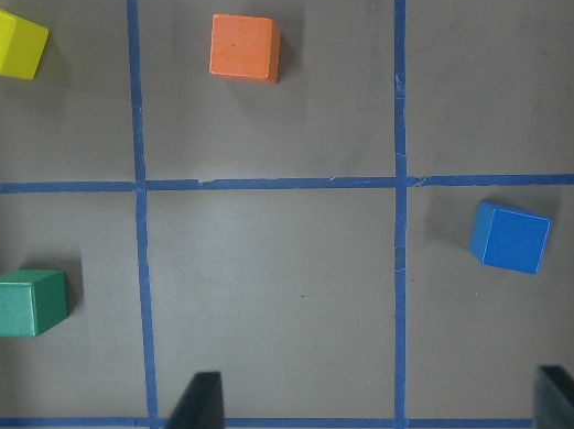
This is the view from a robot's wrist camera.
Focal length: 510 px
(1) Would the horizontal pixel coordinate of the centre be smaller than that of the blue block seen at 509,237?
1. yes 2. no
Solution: 1.
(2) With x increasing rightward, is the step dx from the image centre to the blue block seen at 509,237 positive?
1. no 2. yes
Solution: 2.
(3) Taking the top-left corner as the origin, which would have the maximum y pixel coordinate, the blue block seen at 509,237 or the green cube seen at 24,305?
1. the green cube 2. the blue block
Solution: 1.
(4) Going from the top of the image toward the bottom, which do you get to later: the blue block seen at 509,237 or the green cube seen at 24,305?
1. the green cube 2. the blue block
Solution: 1.
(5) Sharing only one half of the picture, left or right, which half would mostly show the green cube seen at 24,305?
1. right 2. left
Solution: 2.
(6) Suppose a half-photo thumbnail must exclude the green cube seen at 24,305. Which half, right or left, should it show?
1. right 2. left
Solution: 1.
